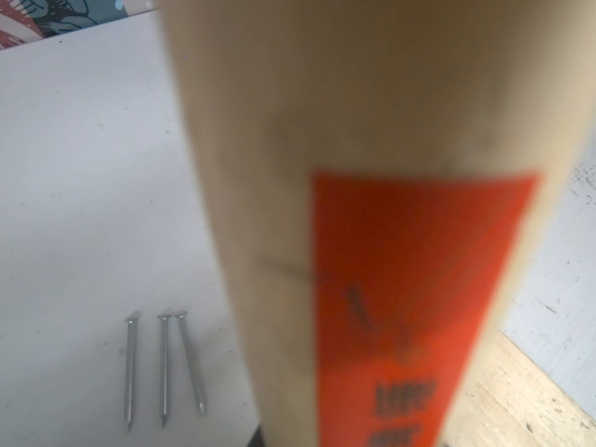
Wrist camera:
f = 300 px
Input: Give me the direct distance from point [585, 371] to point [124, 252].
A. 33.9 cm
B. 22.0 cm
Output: A
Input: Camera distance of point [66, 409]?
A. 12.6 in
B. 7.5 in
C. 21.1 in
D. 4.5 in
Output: B
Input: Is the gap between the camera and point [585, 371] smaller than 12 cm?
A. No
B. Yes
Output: A
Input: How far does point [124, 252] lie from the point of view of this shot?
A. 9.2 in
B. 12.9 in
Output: A
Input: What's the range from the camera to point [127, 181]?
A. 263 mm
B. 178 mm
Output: A
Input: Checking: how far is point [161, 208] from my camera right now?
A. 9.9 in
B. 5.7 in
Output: A
